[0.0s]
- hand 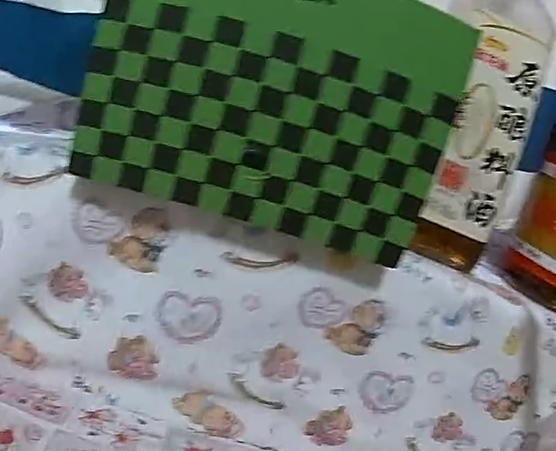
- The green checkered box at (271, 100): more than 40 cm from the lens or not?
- nope
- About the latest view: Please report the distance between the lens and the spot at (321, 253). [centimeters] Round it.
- 27 cm
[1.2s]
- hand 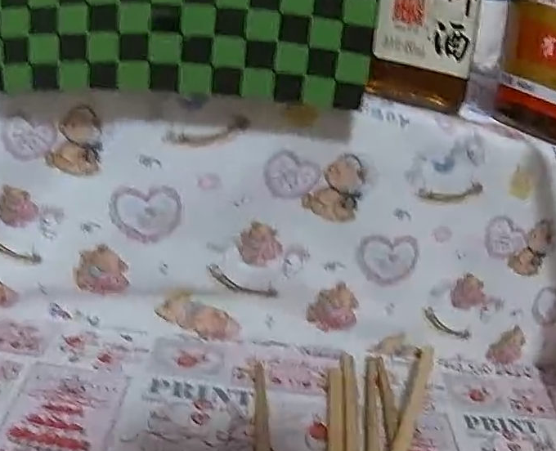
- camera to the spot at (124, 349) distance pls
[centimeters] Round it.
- 26 cm
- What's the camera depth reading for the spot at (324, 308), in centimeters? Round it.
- 28 cm
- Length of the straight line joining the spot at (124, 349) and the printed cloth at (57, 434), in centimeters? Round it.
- 7 cm
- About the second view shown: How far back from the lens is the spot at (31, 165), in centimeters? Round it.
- 23 cm
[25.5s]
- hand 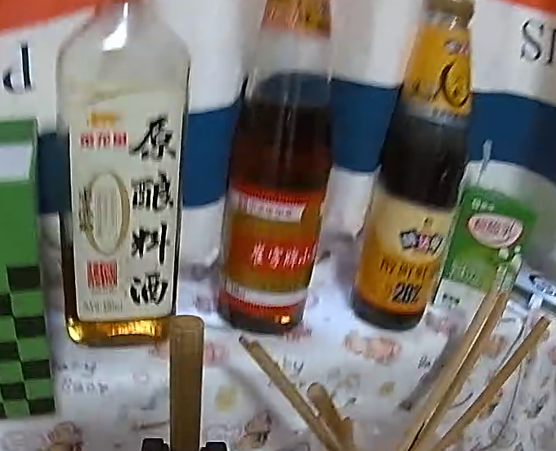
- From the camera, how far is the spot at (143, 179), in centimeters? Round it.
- 26 cm
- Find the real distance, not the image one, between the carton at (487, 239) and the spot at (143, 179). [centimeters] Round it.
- 27 cm
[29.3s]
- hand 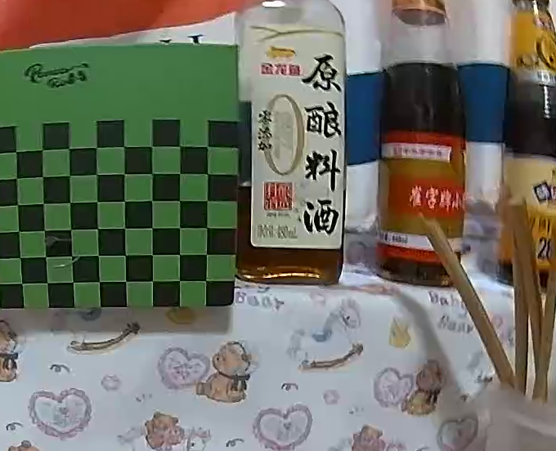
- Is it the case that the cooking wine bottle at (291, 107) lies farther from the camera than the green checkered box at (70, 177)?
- yep
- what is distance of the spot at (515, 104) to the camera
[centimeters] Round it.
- 35 cm
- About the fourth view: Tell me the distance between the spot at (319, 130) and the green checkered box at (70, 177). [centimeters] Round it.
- 15 cm
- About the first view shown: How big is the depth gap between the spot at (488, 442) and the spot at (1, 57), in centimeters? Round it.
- 4 cm
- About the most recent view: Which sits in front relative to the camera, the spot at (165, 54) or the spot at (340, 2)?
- the spot at (165, 54)
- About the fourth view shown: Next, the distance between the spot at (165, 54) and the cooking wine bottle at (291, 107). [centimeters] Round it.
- 9 cm
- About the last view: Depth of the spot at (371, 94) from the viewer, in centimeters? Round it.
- 34 cm
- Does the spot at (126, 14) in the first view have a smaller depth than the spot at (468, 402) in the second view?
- yep
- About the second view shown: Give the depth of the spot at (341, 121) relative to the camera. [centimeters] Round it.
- 24 cm
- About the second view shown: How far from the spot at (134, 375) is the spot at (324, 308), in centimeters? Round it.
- 11 cm
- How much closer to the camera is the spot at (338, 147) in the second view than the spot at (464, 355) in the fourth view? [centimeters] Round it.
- 6 cm
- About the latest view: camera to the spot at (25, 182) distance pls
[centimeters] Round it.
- 22 cm
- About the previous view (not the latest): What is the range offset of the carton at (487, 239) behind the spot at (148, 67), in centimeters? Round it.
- 15 cm
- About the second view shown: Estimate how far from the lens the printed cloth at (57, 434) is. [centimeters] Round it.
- 19 cm
